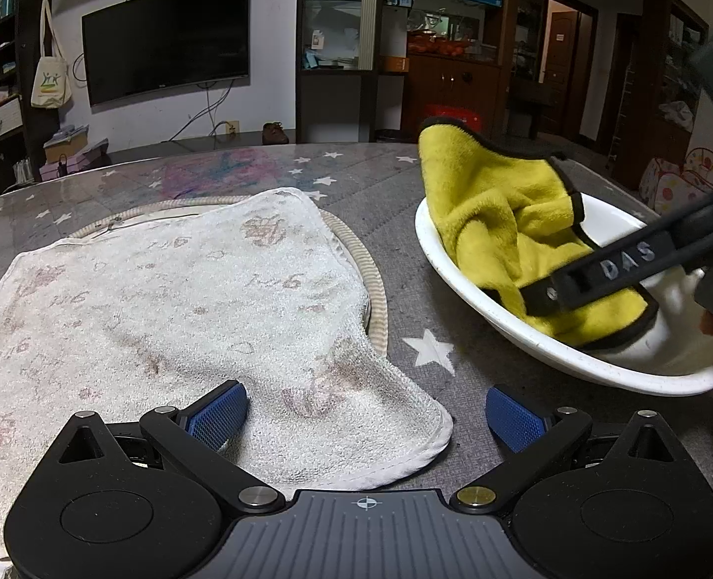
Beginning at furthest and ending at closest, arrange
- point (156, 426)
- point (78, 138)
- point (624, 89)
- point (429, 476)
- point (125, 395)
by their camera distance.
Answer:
1. point (624, 89)
2. point (78, 138)
3. point (125, 395)
4. point (429, 476)
5. point (156, 426)

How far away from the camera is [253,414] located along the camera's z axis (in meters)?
0.145

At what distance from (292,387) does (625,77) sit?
422.7 centimetres

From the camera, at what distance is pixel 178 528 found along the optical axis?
47mm

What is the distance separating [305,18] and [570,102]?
3.741m

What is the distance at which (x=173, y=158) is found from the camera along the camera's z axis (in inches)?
17.47

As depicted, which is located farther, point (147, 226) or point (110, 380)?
point (147, 226)

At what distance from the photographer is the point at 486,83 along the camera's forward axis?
202.7cm

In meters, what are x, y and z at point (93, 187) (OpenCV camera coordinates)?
(-0.332, -0.130, 0.370)

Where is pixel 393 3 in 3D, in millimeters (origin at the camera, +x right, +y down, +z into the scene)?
(179, -1499, 1507)

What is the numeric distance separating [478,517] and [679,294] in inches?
10.07

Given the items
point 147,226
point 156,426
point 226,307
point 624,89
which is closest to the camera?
point 156,426

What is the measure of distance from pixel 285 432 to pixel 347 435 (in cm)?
2.5

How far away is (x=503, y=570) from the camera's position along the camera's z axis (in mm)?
41

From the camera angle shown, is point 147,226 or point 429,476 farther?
point 147,226

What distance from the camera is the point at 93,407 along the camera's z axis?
0.139 metres

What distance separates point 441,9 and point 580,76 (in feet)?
8.970

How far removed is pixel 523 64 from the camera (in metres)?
3.467

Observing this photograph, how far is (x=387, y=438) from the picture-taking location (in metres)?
0.134

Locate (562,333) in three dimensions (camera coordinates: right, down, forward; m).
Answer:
(0.107, 0.022, 0.170)

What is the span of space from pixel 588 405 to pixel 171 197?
1.244 ft

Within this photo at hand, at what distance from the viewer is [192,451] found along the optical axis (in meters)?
0.070

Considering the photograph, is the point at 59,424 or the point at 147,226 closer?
the point at 59,424
